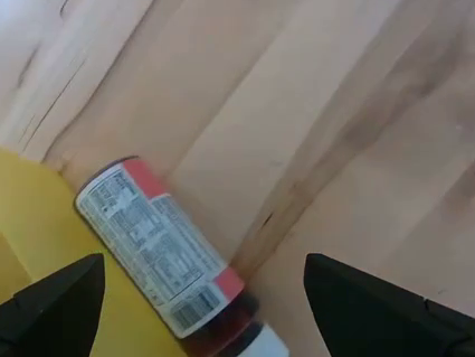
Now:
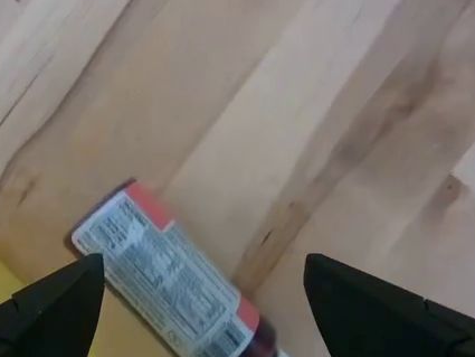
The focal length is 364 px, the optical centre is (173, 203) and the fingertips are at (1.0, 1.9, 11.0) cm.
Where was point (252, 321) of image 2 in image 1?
[231, 290]
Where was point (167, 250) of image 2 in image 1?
[152, 217]
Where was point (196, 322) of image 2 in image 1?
[172, 283]
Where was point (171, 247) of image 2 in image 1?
[157, 215]
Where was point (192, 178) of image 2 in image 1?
[198, 162]
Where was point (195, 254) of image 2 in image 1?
[180, 224]
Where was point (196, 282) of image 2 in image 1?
[176, 247]
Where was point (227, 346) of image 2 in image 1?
[200, 308]
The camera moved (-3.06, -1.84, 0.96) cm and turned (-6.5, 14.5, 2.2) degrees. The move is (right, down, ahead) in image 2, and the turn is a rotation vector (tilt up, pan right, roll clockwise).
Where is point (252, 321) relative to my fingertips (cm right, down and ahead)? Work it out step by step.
Match in image 1: (231, 290)
Lens distortion: small
Without the rotation = (231, 290) rotated by (6.5, -14.5, -2.2) degrees = (140, 246)
Disparity in x = 140 - 252 = -112 px
Pixels from centre = 140 - 173 = -33 px
Depth = (focal length · move right - pixels from centre · move ahead) / disparity = (364 · (-3.06) - (-33) · 0.96) / (-112) = (-1113.84 - (-31.68)) / (-112) = -1082.16 / (-112) = 9.7 cm
Right of the camera = (x - centre x) · depth / focal length = (252 - 173) · 9.7 / 364 = 2.1 cm
Down from the camera = (y - centre y) · depth / focal length = (321 - 203) · 9.7 / 364 = 3.1 cm
From the fingertips = (right, down, depth) - fingertips = (2.1, 3.1, 9.7) - (1.0, 1.9, 11.0) = (1.1, 1.2, -1.3) cm
Between the fingers? yes
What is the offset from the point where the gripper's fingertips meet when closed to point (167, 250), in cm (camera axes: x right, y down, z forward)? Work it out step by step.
Match in image 1: (152, 217)
Lens distortion: small
Without the rotation = (152, 217) rotated by (6.5, -14.5, -2.2) degrees = (56, 178)
Disparity in x = 56 - 167 = -111 px
Pixels from centre = 56 - 173 = -117 px
Depth = (focal length · move right - pixels from centre · move ahead) / disparity = (364 · (-3.06) - (-117) · 0.96) / (-111) = (-1113.84 - (-112.32)) / (-111) = -1001.52 / (-111) = 9.0 cm
Right of the camera = (x - centre x) · depth / focal length = (167 - 173) · 9.0 / 364 = -0.1 cm
Down from the camera = (y - centre y) · depth / focal length = (250 - 203) · 9.0 / 364 = 1.2 cm
From the fingertips = (right, down, depth) - fingertips = (-0.1, 1.2, 9.0) - (1.0, 1.9, 11.0) = (-1.1, -0.7, -2.0) cm
Between the fingers? maybe
